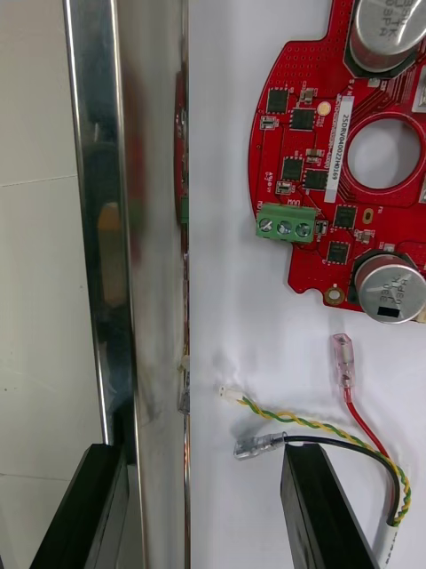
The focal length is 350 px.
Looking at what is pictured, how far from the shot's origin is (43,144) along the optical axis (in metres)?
0.11

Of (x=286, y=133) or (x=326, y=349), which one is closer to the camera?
(x=286, y=133)

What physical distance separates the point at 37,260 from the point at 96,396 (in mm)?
58

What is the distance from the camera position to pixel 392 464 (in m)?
0.13

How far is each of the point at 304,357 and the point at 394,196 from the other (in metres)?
0.06

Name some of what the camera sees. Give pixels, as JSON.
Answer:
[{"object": "black cable", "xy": [345, 441]}]

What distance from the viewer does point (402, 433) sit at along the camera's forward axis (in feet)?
0.41

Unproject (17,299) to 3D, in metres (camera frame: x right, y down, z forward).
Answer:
(-0.071, 0.006, 0.131)

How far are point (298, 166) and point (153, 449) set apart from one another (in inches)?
3.87

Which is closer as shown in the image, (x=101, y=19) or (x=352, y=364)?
(x=101, y=19)

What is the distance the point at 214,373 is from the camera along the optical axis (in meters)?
0.13

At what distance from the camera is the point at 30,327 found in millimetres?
134

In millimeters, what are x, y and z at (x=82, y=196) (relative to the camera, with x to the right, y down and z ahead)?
(-30, -21, 84)

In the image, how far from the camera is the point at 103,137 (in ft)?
0.26

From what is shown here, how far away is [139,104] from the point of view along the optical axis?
0.272ft

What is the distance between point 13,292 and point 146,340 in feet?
0.21

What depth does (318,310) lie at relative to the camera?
0.382ft

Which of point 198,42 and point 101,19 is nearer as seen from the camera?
point 101,19
